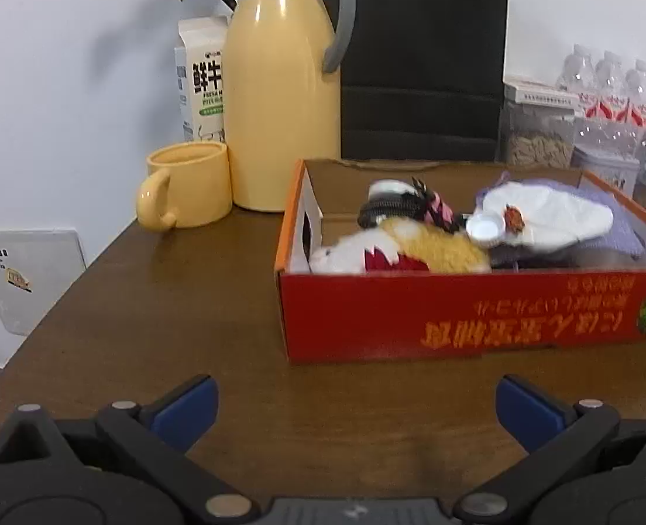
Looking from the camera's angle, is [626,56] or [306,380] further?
[626,56]

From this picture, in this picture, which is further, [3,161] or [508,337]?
[3,161]

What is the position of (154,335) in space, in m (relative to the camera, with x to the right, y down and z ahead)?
(-0.131, 0.055, 0.318)

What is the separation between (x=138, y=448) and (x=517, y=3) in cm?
75.3

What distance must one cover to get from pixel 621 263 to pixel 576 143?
40.8cm

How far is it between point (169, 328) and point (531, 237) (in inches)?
11.10

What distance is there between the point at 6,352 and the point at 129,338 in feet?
3.99

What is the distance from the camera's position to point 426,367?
277 millimetres

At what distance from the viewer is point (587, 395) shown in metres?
0.24

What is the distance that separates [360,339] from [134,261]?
0.878 ft

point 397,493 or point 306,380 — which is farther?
point 306,380

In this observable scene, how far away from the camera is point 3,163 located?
0.80m

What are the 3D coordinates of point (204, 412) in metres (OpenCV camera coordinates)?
(-0.038, 0.047, 0.130)

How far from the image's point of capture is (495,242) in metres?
0.30

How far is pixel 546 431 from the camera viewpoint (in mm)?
98

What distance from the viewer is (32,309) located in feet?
3.27

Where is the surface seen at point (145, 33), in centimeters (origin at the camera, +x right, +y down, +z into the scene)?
(-32.0, -40.4, 65.3)

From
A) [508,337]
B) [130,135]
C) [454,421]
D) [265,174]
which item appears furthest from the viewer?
[130,135]

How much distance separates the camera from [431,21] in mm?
513

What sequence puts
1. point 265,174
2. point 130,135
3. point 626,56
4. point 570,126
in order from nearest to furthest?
point 265,174, point 570,126, point 626,56, point 130,135

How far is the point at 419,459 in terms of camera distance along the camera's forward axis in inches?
8.50

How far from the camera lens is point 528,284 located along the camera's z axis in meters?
0.25

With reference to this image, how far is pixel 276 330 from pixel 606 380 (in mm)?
243
